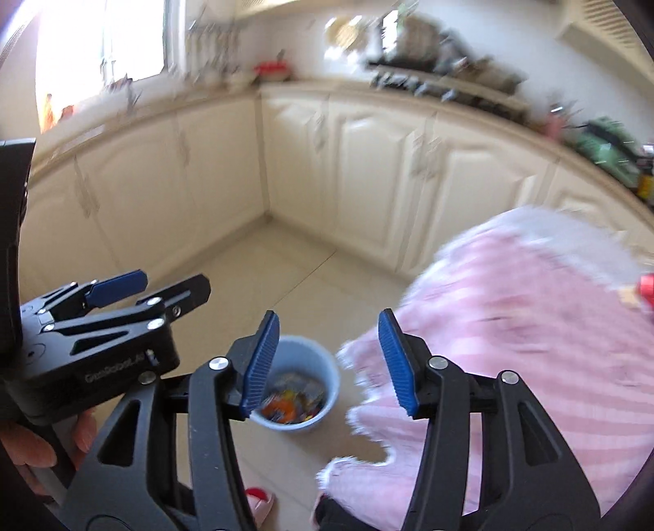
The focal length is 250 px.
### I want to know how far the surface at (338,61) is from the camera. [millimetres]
1210 mm or so.

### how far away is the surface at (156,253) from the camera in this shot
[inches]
The surface at (156,253) sits about 36.0 in away.

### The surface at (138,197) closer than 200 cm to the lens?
Yes

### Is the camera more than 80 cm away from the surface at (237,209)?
Yes

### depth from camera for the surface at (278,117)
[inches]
Roughly 39.6 in.

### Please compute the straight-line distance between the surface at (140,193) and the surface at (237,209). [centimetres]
53.4 cm

